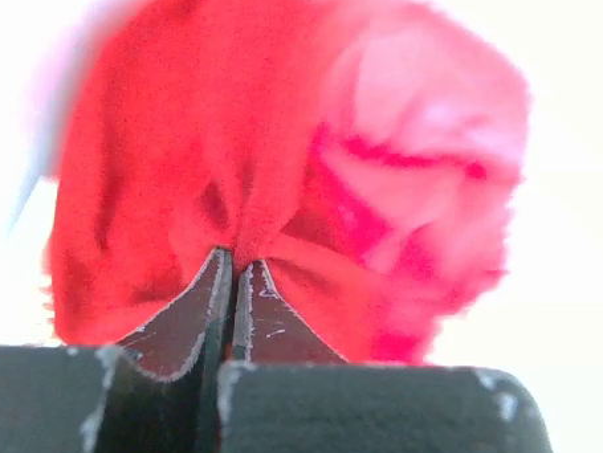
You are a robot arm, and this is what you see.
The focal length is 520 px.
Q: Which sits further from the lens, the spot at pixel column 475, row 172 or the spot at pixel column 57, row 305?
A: spot at pixel column 475, row 172
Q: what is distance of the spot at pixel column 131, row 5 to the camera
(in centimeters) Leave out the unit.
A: 26.2
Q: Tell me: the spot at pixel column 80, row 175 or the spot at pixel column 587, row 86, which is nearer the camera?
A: spot at pixel column 80, row 175
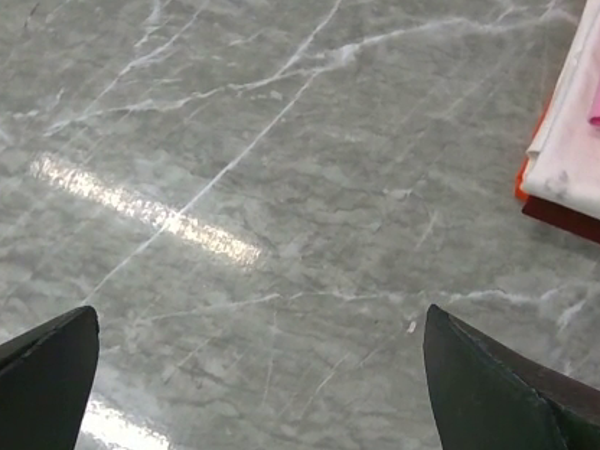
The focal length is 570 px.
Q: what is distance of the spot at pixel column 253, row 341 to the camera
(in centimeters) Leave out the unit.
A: 34.5
